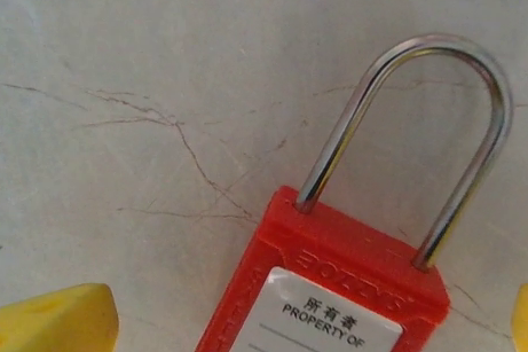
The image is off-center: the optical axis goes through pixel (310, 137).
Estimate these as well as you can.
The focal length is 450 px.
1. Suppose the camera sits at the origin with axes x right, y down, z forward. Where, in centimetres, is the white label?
[0.0, 4.0, 8.6]
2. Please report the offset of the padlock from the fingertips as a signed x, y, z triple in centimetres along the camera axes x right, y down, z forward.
[0.3, -0.3, -0.9]
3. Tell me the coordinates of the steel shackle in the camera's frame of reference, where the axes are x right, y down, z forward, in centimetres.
[2.6, -1.9, 9.3]
